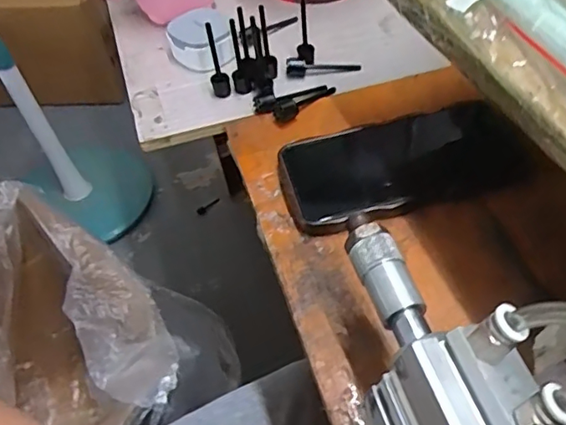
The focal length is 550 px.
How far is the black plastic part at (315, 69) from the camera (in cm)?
46.8
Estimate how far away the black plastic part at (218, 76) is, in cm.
42.8
